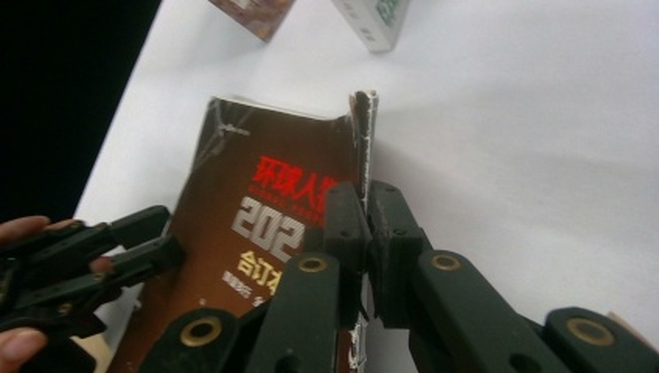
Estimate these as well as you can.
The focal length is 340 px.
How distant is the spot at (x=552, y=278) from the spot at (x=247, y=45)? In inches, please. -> about 9.7in
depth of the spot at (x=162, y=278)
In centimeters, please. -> about 24.2cm
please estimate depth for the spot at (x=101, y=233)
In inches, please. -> about 9.3in
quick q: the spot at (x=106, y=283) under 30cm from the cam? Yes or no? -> yes
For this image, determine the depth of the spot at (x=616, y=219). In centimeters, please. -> about 11.0cm
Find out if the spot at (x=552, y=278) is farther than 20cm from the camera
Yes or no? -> no
